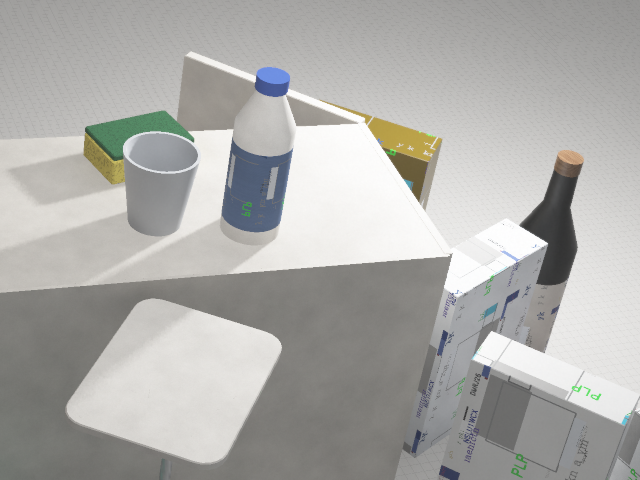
measured distance the cup seen at x=158, y=190 to the bottle seen at x=259, y=162:
0.3 feet
depth at the cup seen at x=158, y=190:
4.2 feet
the point at x=564, y=310 to the point at x=88, y=421 straight line:
3.0 feet
3D dist the point at x=106, y=177 to the point at x=60, y=289:
0.6 feet
distance between the point at x=11, y=469 and the point at x=357, y=446:
1.2 feet
less depth (the point at x=564, y=310 vs the bottle seen at x=259, y=162):
The bottle seen at x=259, y=162
